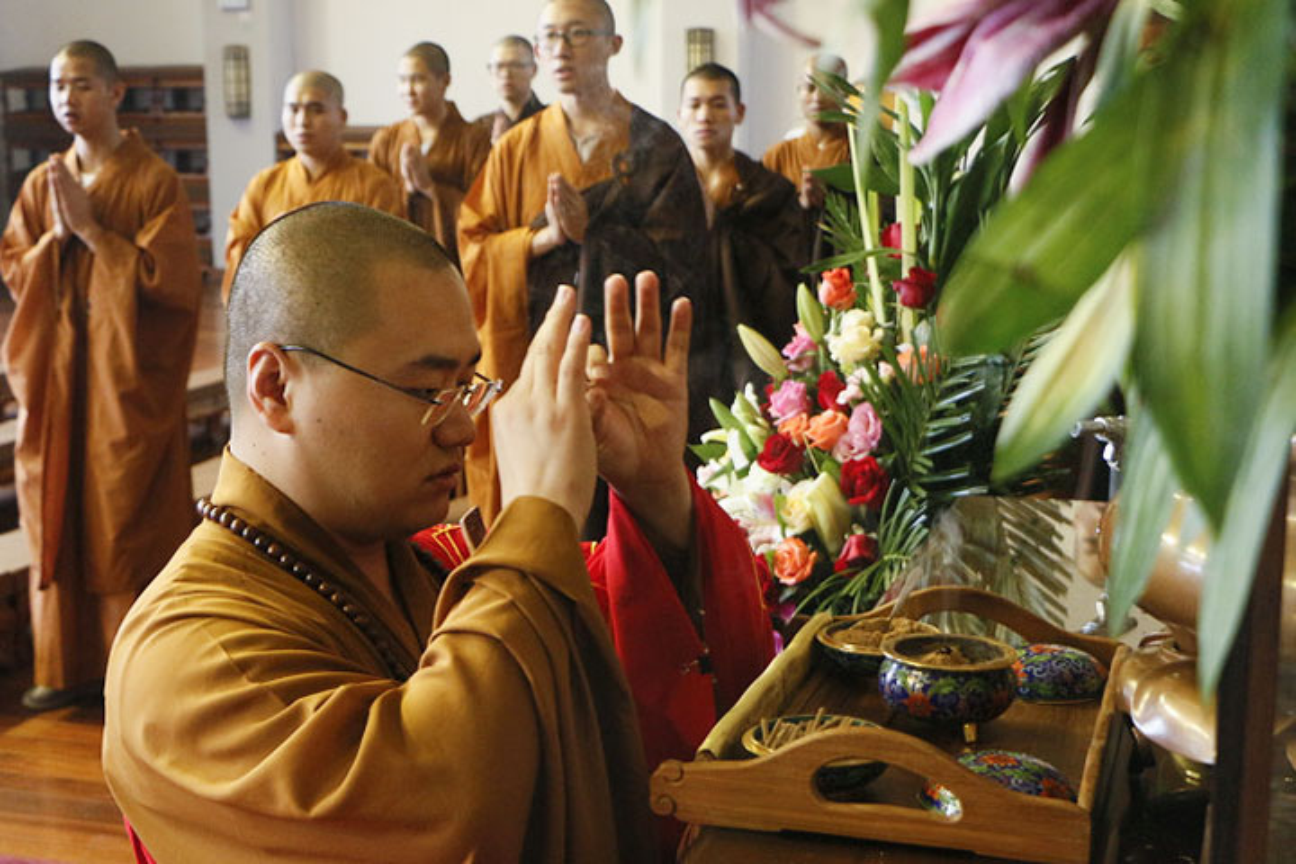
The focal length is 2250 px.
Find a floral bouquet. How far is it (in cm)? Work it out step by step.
Pixel: (872, 373)
Opposite edges: (796, 611), (1044, 76)
Apparent size = √((1044 - 796)² + (611 - 76)²) = 590 px
Actual size ≈ 75.6 cm
Distance = focal length × actual size / apparent size = 2250 × 75.6 / 590 = 288.3 cm
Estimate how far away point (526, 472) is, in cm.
227.9
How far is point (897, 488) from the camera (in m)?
2.88
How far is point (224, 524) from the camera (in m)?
2.40
